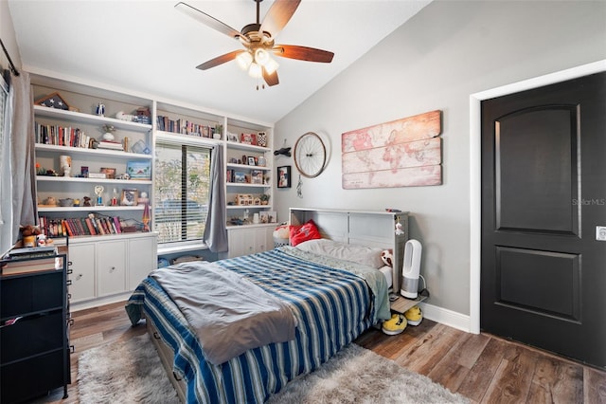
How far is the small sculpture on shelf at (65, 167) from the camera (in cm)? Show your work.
Edges: (65, 155), (65, 176)
Real size across the view ≈ 24.8 cm
Apparent size = 176 − 155 = 21 px
Focal length ≈ 260 px
Depth = focal length × real size ÷ apparent size = 260 × 24.8 ÷ 21 = 307.0 cm
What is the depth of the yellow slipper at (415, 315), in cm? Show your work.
Edges: (415, 305), (415, 326)
Real size across the view ≈ 20.7 cm
Apparent size = 326 − 305 = 21 px
Depth = focal length × real size ÷ apparent size = 260 × 20.7 ÷ 21 = 256.3 cm
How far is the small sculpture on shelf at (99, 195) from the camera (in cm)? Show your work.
Edges: (99, 185), (99, 205)
Real size across the view ≈ 26.1 cm
Apparent size = 205 − 185 = 20 px
Depth = focal length × real size ÷ apparent size = 260 × 26.1 ÷ 20 = 339.3 cm
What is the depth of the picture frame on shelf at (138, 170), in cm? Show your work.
Edges: (126, 170), (151, 170)
Real size across the view ≈ 34.3 cm
Apparent size = 151 − 126 = 25 px
Depth = focal length × real size ÷ apparent size = 260 × 34.3 ÷ 25 = 356.7 cm
